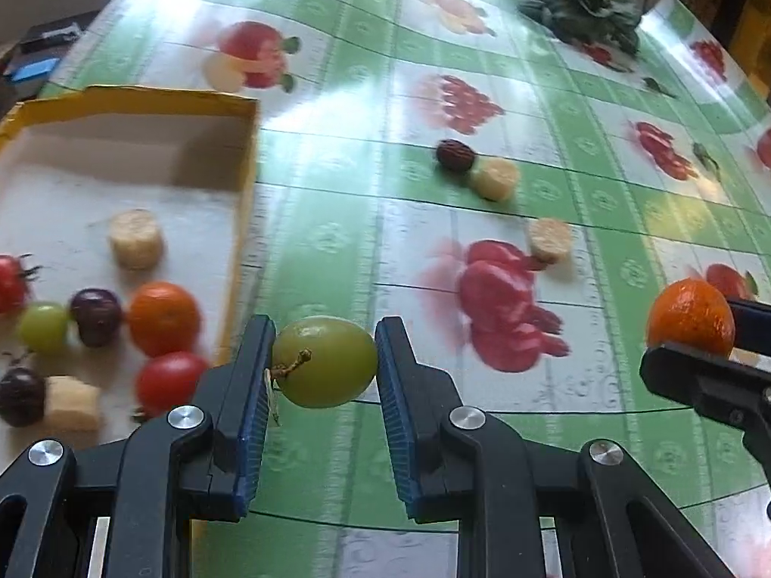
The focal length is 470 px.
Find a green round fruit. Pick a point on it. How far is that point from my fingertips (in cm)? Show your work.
Where the fingertips would meet: at (322, 342), depth ≈ 13.1 cm
Green round fruit: at (343, 363), depth ≈ 10.7 cm
Ahead = object depth - fingertip depth = 10.7 - 13.1 = -2.4 cm
Right of the fingertips ≈ 0.5 cm
Down from the fingertips ≈ -0.1 cm
Distance = √(ahead² + right² + down²) = √((-2.4)² + 0.5² + (-0.1)²) = 2.5 cm
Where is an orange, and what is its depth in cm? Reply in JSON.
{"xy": [691, 312], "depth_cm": 11.0}
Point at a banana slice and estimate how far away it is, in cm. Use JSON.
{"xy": [137, 240], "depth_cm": 23.2}
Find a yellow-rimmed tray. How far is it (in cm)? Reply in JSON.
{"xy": [48, 179], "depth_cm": 27.2}
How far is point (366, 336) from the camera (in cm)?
11.3
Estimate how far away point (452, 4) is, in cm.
50.9
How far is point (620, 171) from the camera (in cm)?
32.9
